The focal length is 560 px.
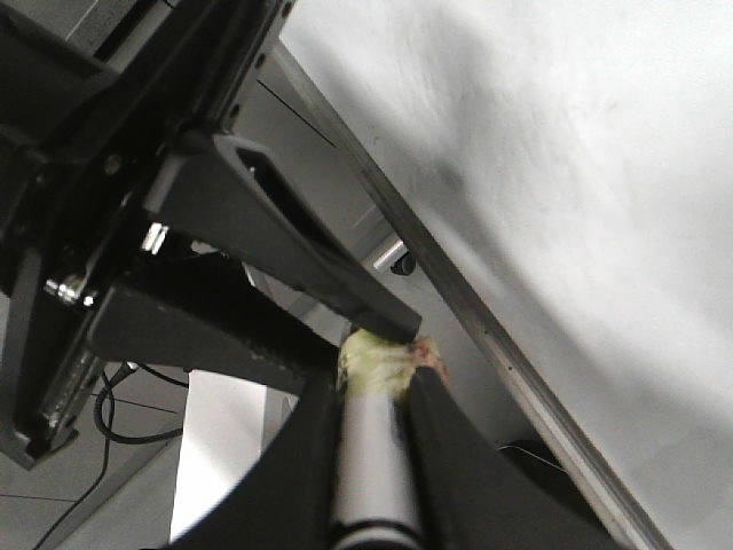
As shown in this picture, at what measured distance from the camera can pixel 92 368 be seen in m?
0.161

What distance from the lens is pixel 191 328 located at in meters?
0.142

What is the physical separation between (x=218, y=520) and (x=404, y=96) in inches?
9.47

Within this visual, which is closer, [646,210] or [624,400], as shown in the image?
[646,210]

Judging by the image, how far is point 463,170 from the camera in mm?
240

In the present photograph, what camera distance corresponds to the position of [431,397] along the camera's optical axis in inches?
3.90

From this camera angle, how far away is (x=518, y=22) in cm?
18.1

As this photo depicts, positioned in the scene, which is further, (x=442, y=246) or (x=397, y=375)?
(x=442, y=246)

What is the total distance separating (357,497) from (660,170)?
4.52 inches

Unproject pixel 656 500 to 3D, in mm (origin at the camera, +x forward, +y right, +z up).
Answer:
(178, 90, -75)

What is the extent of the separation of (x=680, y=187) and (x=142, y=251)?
0.135 metres

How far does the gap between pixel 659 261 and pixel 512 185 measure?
0.222ft

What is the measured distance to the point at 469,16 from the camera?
207 millimetres

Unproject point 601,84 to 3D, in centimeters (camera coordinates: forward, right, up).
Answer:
(15.5, 6.3, 4.9)

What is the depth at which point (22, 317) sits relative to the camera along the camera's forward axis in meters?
0.143

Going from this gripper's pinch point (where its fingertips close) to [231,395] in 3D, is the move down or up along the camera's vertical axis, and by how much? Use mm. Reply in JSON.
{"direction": "down", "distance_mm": 87}

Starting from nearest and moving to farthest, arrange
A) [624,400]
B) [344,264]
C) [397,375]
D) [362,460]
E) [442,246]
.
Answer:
[362,460]
[397,375]
[344,264]
[624,400]
[442,246]

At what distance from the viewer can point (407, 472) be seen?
0.086m

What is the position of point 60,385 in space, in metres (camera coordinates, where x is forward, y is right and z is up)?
(0.162, -0.089, -0.035)

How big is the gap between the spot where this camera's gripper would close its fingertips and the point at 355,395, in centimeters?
1.2

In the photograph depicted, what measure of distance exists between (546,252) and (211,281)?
11.6 centimetres

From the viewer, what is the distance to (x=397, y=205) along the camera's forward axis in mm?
308

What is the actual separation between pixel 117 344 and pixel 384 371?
74 millimetres

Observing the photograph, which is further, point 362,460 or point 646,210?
point 646,210

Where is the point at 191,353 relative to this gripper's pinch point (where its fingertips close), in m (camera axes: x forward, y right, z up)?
(0.029, -0.047, 0.008)

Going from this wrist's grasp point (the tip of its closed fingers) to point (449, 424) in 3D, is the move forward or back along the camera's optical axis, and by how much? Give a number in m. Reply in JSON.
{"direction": "back", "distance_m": 0.027}

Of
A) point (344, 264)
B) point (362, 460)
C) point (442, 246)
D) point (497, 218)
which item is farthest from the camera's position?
point (442, 246)
